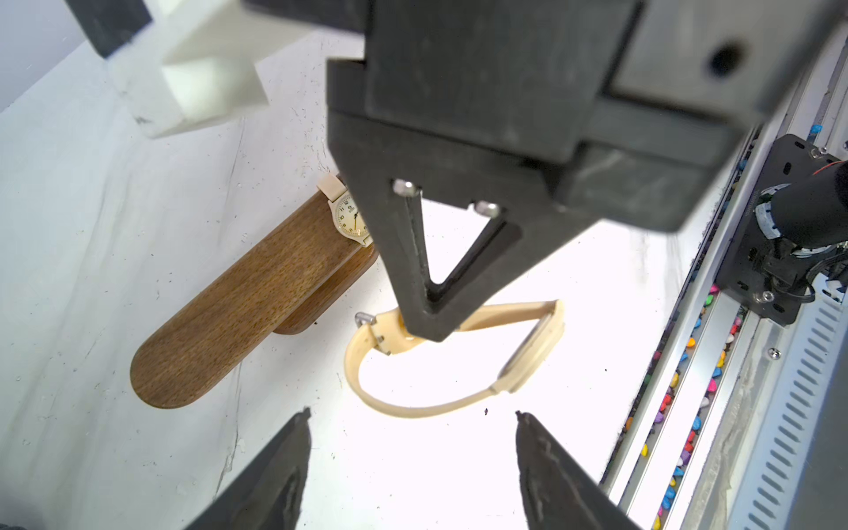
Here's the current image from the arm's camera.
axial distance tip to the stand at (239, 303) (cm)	10.5
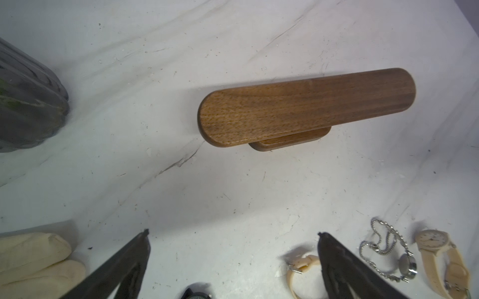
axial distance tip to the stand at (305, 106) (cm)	10.3
